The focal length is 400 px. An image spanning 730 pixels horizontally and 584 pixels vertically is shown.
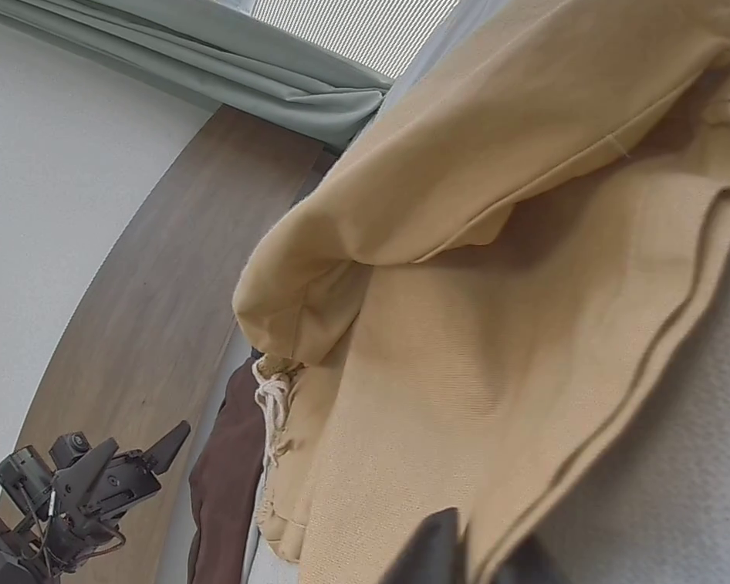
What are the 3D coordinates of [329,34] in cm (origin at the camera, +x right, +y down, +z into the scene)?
(-14.1, -78.6, 113.2)

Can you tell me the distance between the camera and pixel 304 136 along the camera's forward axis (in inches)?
54.23

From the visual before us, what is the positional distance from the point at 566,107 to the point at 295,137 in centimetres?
137.9

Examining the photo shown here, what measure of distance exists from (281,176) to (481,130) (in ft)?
4.093

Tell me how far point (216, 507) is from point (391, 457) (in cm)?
39.5

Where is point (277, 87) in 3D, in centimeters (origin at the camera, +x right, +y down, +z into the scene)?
(-28.9, -61.8, 117.3)

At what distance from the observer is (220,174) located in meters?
1.222

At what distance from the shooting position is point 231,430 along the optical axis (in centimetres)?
49.4

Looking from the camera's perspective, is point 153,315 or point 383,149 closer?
point 383,149

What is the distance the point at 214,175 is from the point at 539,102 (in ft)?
4.118

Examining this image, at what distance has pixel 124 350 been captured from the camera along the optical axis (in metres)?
0.932

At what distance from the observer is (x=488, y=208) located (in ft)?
0.424

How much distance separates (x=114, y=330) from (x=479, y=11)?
1.015m

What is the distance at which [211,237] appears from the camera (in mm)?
1131

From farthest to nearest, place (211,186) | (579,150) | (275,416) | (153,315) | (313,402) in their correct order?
1. (211,186)
2. (153,315)
3. (275,416)
4. (313,402)
5. (579,150)

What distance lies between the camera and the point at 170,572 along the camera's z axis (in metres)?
0.773

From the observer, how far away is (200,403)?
36.74 inches

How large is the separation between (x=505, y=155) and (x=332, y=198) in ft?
0.221

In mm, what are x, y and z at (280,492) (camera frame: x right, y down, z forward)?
(-73, 157, 303)

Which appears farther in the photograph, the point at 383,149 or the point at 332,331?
the point at 332,331

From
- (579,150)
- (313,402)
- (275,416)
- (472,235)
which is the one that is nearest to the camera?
(579,150)

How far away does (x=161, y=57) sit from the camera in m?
1.144

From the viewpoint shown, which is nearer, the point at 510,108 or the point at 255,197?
the point at 510,108
